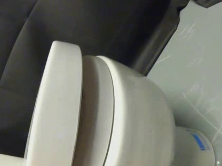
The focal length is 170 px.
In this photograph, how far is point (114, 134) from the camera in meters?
0.146

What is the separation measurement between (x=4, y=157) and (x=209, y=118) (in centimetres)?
60.3

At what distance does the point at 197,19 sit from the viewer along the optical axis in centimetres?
62.7

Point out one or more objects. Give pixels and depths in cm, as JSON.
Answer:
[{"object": "toilet lid", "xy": [54, 122], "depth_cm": 12.8}]

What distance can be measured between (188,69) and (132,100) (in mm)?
492

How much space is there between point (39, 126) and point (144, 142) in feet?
0.322

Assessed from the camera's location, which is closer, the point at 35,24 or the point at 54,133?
the point at 54,133

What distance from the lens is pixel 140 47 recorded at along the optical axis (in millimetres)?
743

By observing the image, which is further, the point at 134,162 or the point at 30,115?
the point at 30,115

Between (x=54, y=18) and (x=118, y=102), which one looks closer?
(x=118, y=102)

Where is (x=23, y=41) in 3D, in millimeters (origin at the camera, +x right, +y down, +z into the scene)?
(-319, -196, 590)

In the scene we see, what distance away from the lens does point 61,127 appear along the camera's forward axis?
0.128m

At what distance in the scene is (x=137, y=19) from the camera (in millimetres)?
695

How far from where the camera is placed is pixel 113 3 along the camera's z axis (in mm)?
642

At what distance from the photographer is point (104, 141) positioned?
14.5 cm

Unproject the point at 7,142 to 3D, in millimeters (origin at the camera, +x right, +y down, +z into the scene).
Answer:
(-506, 318, 697)

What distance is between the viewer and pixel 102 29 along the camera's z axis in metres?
0.669

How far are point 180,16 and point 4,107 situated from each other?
3.027 feet
